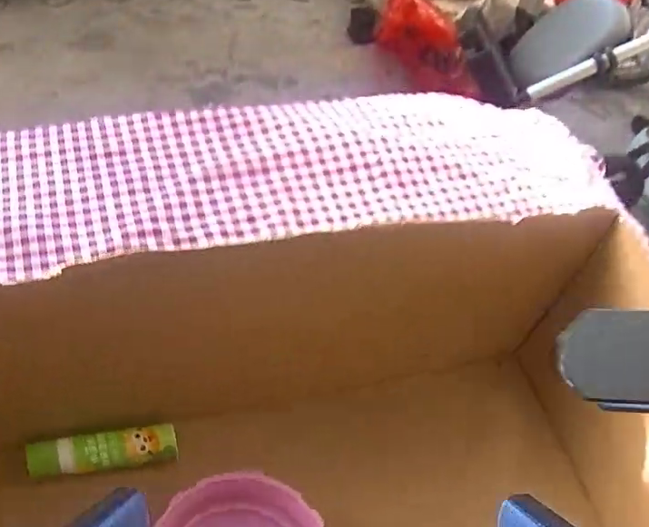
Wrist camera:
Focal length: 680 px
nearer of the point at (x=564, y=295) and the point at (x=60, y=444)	the point at (x=60, y=444)
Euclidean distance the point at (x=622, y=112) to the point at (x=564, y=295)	137.5 centimeters
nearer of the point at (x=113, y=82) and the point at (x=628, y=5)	the point at (x=113, y=82)
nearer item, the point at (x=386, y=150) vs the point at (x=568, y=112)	the point at (x=386, y=150)
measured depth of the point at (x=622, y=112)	149.8 centimeters
